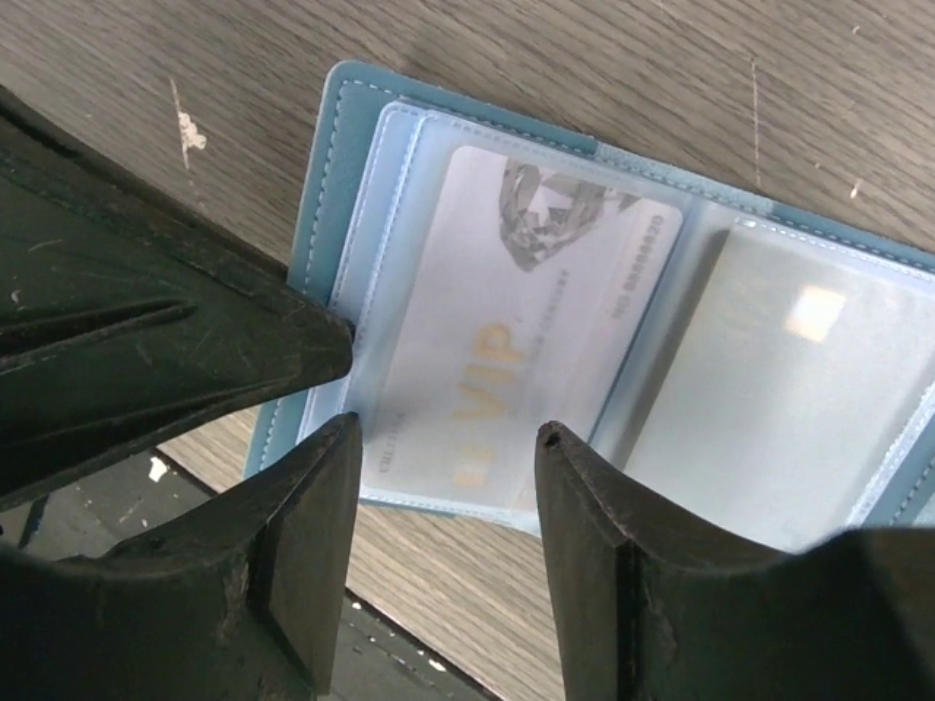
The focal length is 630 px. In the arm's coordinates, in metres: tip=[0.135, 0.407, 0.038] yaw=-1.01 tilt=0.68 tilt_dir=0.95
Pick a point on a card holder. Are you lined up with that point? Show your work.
Card holder: at (777, 357)
Going straight down, the gripper lands at: (447, 433)
Error right in the picture: about 0.071 m
Error up in the picture: about 0.021 m
Picture right, in the arm's axes = (cos(yaw), sin(yaw)) = (cos(-1.01), sin(-1.01)) = (0.532, -0.847)
Picture up, in the arm's axes = (-sin(yaw), cos(yaw)) = (0.847, 0.532)
Move = error right * picture right + error up * picture up = 0.071 * (0.532, -0.847) + 0.021 * (0.847, 0.532) = (0.056, -0.049) m
Goal = tip + move = (0.135, 0.407) + (0.056, -0.049) = (0.191, 0.358) m
Length of the move = sqrt(0.056^2 + (-0.049)^2) = 0.074 m
Lined up (within 0.02 m)? 0.074 >= 0.02, so no
